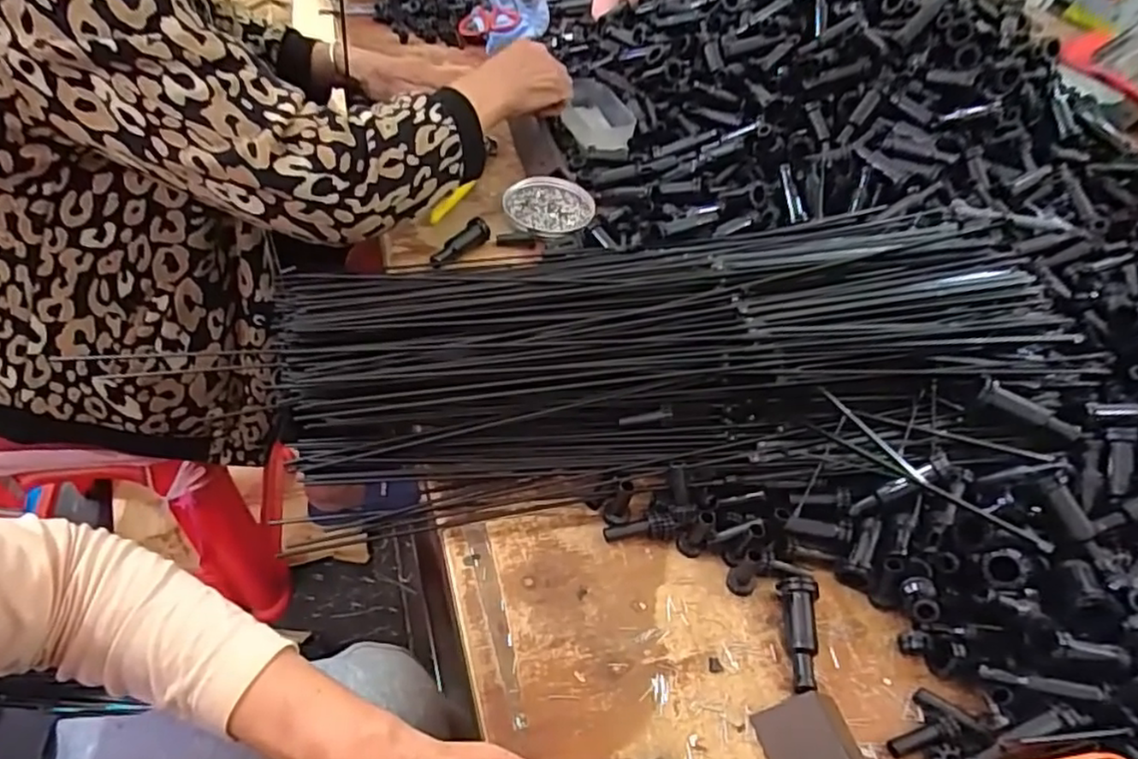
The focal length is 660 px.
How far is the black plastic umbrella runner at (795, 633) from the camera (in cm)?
40.4
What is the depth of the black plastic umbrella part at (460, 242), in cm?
63.0
